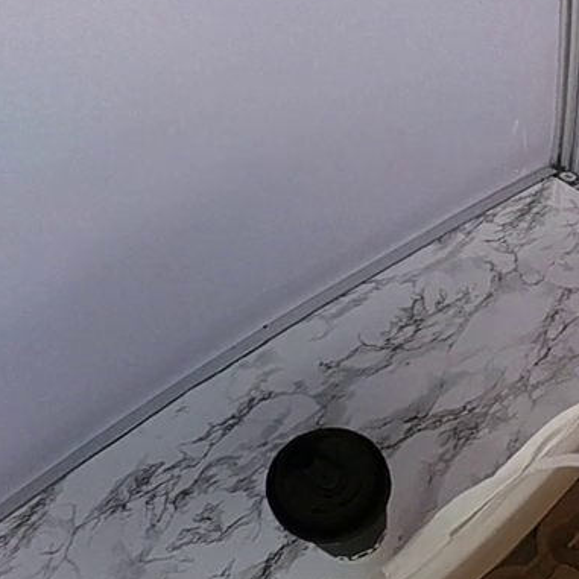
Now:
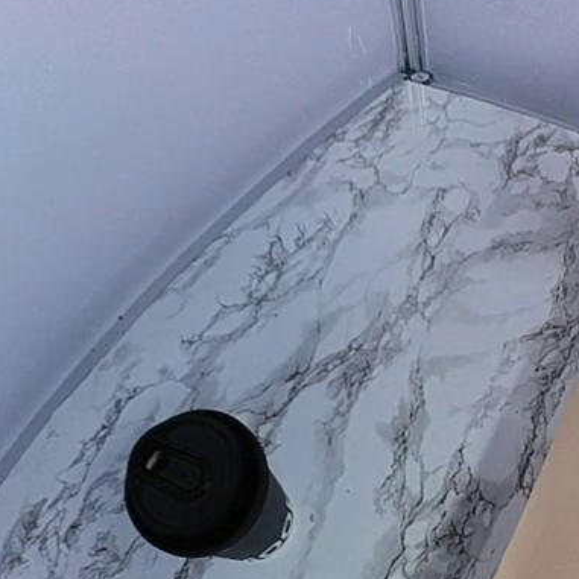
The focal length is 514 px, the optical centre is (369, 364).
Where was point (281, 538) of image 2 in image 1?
[373, 548]
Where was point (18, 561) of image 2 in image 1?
[122, 508]
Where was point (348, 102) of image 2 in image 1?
[502, 186]
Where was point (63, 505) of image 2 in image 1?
[179, 472]
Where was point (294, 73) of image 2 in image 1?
[462, 152]
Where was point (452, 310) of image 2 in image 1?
[554, 398]
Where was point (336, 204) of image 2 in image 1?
[477, 280]
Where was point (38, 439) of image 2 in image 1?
[168, 410]
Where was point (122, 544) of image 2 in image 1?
[227, 519]
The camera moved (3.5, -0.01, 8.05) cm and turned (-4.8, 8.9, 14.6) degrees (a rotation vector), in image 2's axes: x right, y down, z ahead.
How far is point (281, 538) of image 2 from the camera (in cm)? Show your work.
Same point in image 1: (373, 548)
Lens distortion: too large to triangulate
Depth by eye ≈ 33.9 cm
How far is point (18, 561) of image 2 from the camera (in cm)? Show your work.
Same point in image 1: (122, 508)
Lens distortion: too large to triangulate
Depth by eye ≈ 38.1 cm
